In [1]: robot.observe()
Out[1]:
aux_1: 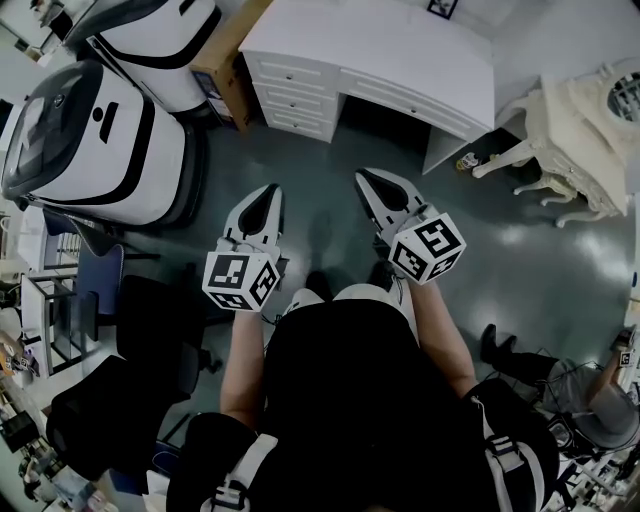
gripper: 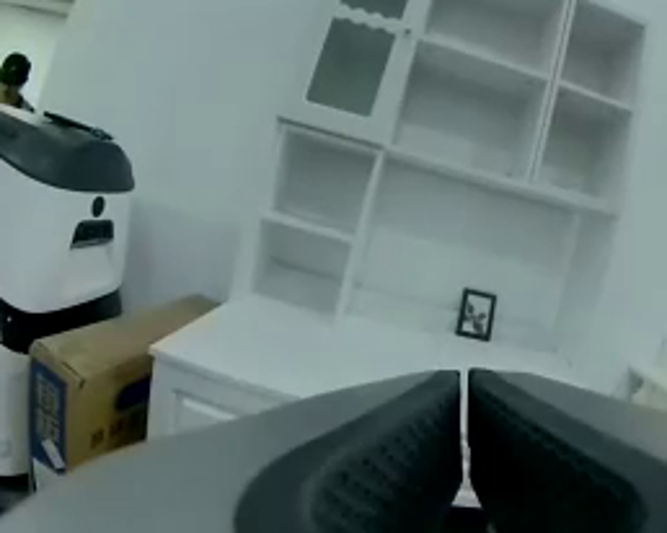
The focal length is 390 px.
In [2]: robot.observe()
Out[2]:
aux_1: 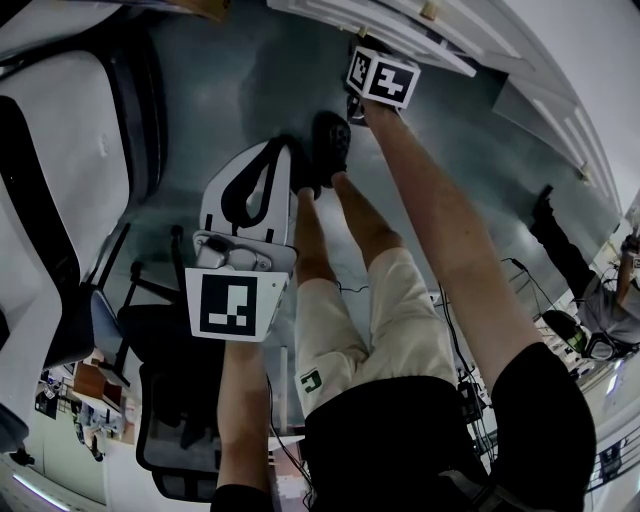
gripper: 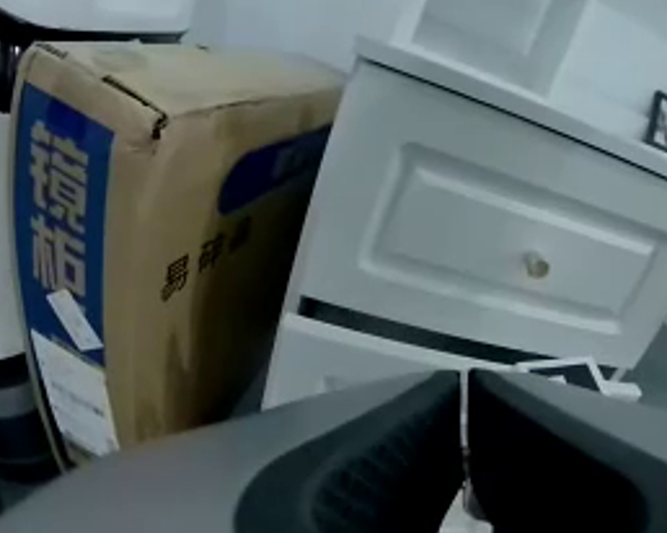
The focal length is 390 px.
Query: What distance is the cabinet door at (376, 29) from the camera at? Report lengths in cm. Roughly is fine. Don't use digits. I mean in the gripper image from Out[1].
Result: One hundred one centimetres.
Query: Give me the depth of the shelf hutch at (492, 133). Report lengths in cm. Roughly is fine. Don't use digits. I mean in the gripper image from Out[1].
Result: One hundred twenty-six centimetres.
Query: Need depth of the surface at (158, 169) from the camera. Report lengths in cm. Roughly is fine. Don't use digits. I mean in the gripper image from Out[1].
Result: One hundred forty-nine centimetres.
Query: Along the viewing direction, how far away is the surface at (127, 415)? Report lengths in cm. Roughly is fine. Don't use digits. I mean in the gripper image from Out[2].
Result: Forty-three centimetres.
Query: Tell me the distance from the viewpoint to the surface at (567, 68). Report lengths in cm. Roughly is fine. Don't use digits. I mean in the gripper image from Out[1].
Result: One hundred nineteen centimetres.
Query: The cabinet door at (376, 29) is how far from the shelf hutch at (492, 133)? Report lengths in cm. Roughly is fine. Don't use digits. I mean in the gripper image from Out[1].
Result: Fifty-six centimetres.
